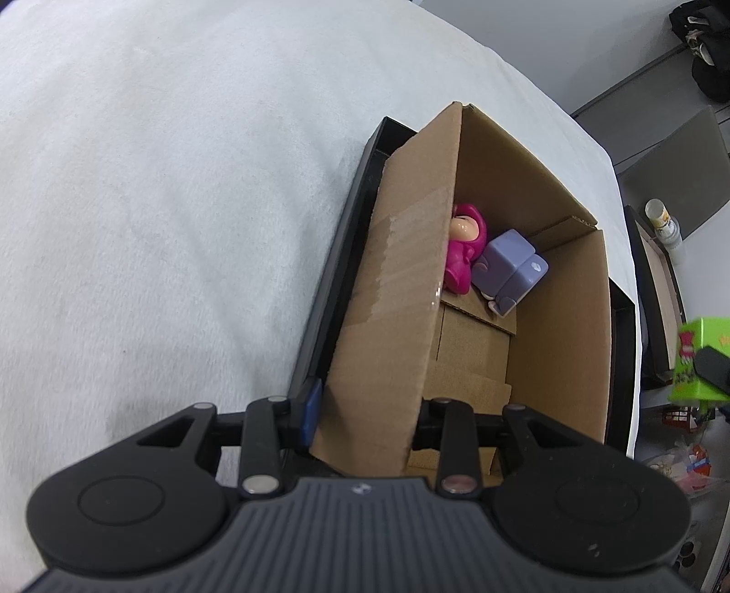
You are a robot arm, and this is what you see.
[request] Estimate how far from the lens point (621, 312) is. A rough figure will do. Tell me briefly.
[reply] Estimated at 370 millimeters.
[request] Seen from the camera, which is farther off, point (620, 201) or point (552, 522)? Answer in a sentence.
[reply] Point (620, 201) is the more distant one.
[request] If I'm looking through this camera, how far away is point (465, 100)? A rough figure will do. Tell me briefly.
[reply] Roughly 340 millimeters.
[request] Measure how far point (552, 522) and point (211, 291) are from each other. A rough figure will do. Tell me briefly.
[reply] About 184 millimeters apart.
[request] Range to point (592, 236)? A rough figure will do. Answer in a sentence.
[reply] The camera is 207 millimeters from point (592, 236).
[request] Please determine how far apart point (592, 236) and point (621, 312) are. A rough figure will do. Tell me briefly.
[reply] Straight line: 258 millimeters.
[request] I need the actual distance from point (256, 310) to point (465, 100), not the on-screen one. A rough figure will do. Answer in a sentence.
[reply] It's about 346 millimeters.
